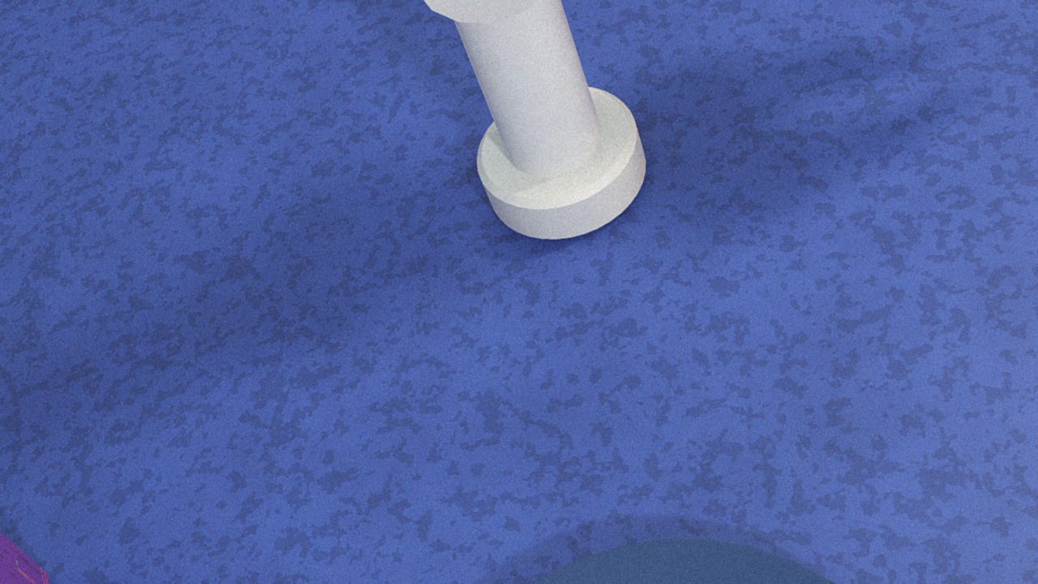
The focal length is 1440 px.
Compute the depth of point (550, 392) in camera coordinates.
764 millimetres
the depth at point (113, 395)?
845 millimetres
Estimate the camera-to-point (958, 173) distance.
780 millimetres
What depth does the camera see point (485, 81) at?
763 millimetres
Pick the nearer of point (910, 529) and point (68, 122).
point (910, 529)
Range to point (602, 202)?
806 millimetres
